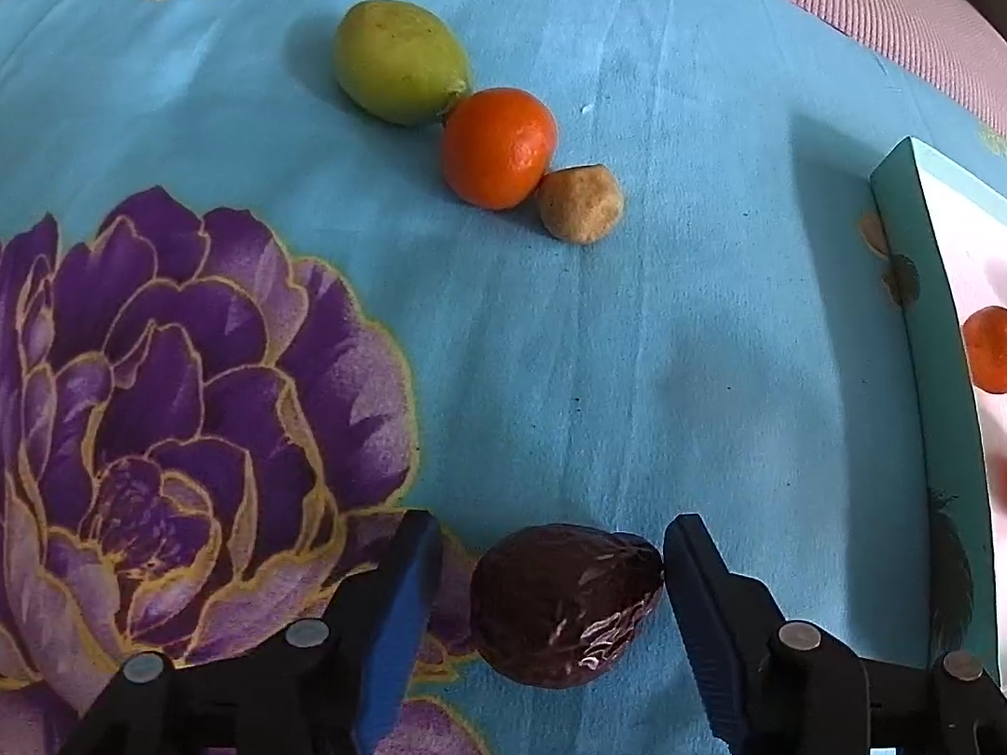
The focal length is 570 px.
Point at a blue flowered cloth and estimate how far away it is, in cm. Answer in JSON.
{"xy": [145, 329], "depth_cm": 11.5}
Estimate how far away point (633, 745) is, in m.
0.113
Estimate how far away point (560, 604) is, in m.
0.099
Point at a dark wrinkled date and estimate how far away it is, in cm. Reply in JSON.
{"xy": [560, 598], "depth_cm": 9.9}
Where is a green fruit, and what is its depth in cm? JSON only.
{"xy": [399, 60], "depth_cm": 14.6}
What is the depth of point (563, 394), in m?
0.142
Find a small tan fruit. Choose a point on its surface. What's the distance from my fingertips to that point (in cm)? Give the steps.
Where the fingertips would meet: at (546, 524), depth: about 13.1 cm
Small tan fruit: at (581, 203), depth: about 15.0 cm
Ahead = object depth - fingertip depth = 15.0 - 13.1 = 1.9 cm
Right of the fingertips: about 1.0 cm
Down from the fingertips: about -8.1 cm
Total distance = sqrt(ahead^2 + right^2 + down^2) = sqrt(1.9^2 + 1.0^2 + (-8.1)^2) = 8.4 cm
